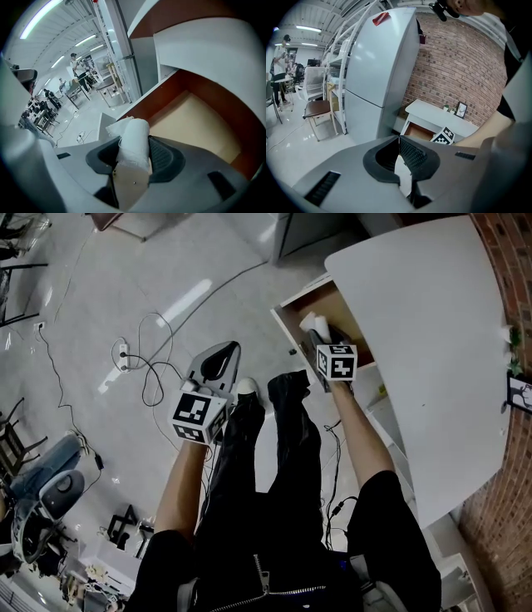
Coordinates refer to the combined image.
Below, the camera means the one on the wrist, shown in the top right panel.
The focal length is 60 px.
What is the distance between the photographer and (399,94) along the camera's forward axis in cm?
67.2

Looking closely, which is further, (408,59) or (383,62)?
(408,59)

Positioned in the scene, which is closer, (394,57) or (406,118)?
(394,57)

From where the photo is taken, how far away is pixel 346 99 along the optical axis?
54.6 centimetres

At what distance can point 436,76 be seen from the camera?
726mm

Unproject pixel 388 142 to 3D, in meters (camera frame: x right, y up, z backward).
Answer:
(-0.014, -0.052, -0.082)

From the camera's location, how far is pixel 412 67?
0.700 metres

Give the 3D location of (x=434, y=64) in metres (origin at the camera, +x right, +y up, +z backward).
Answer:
(0.486, 0.562, -0.696)

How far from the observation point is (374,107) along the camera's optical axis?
41.5cm

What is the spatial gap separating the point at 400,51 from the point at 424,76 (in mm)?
584

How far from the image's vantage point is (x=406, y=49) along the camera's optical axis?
374 millimetres

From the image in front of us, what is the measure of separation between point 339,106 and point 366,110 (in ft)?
1.524

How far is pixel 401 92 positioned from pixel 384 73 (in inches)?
14.96

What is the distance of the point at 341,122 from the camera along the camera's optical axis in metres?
0.672

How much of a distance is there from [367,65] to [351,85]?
0.846ft

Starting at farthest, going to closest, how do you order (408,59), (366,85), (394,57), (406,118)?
(406,118) > (408,59) > (366,85) > (394,57)

